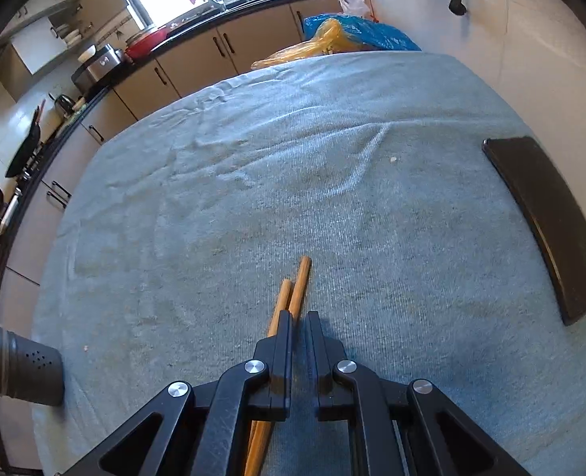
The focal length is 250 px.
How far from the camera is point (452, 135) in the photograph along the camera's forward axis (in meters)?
0.17

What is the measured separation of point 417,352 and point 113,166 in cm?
45.0

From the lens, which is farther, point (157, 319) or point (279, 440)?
point (157, 319)

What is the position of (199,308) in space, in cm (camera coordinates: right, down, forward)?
(-6.4, 4.6, 15.2)

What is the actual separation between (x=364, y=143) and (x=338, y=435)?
0.20m

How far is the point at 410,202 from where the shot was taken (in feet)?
0.50

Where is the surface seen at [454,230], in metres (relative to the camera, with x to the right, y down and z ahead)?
(0.104, -0.007, 0.135)

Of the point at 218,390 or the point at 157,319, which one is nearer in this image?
the point at 218,390

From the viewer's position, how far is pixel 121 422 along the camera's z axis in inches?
4.67

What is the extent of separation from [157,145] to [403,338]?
1.141ft

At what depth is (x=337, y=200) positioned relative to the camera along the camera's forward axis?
166 mm

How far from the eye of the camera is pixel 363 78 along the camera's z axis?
244mm

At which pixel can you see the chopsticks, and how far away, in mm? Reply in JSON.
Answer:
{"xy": [298, 290], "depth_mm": 139}

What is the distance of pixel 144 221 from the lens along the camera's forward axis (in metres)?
0.21

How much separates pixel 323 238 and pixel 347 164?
0.214 ft

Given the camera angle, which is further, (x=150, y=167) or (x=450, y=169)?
(x=150, y=167)

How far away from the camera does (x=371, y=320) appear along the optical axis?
12.3 centimetres

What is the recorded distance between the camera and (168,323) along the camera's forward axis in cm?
15.2
